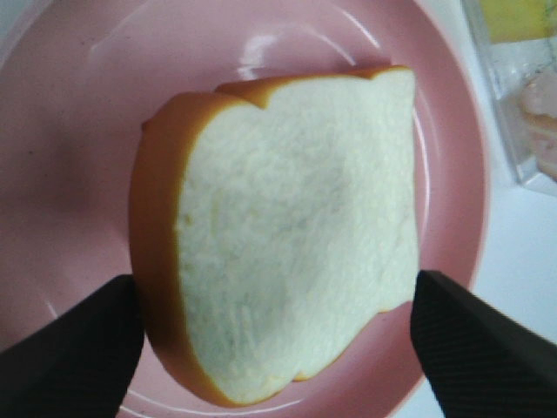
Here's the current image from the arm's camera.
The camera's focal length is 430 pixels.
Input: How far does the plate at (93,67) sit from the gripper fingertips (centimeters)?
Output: 9.7 centimetres
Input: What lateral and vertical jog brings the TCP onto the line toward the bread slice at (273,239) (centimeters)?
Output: left by 0.1 centimetres and up by 1.7 centimetres
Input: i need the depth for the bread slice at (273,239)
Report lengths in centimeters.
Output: 12.0 centimetres
